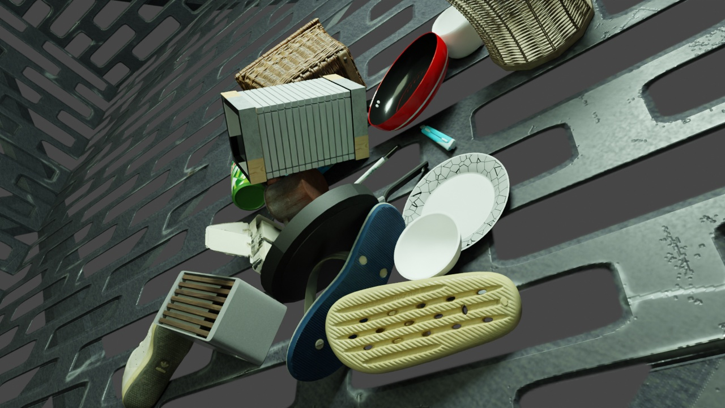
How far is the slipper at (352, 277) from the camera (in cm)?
79.1
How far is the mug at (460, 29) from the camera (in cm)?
103.2
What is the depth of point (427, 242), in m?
0.726
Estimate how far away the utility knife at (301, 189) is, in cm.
115.0
